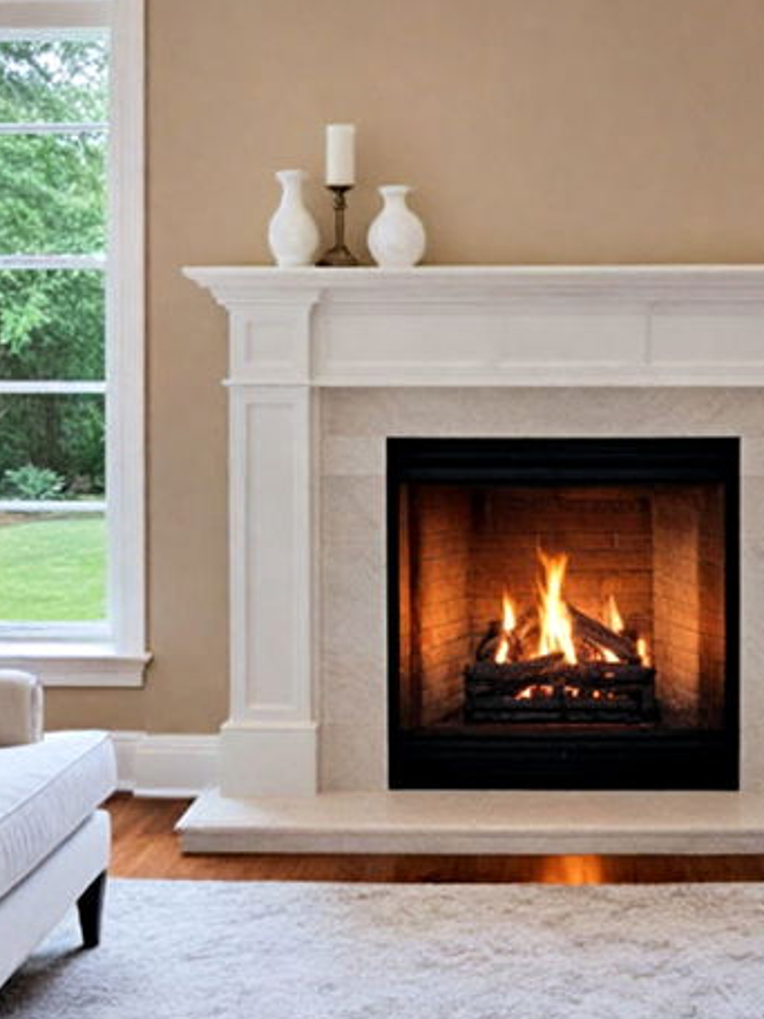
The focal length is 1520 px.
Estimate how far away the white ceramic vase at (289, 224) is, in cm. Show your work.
Endpoints: (284, 170), (296, 268)
True span ≈ 27.2 cm
Apparent span = √((296 - 284)² + (268 - 170)²) = 99 px
Depth = focal length × true span / apparent span = 1520 × 27.2 / 99 = 417.6 cm
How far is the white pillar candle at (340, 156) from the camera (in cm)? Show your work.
Endpoints: (340, 123), (340, 188)
True span ≈ 18.0 cm
Apparent span = 188 - 123 = 65 px
Depth = focal length × true span / apparent span = 1520 × 18.0 / 65 = 420.9 cm
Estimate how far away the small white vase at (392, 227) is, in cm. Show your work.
Endpoints: (396, 184), (396, 270)
True span ≈ 23.7 cm
Apparent span = 270 - 184 = 86 px
Depth = focal length × true span / apparent span = 1520 × 23.7 / 86 = 418.9 cm
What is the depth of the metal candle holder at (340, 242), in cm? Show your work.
Endpoints: (338, 185), (338, 267)
True span ≈ 23.2 cm
Apparent span = 267 - 185 = 82 px
Depth = focal length × true span / apparent span = 1520 × 23.2 / 82 = 430.0 cm
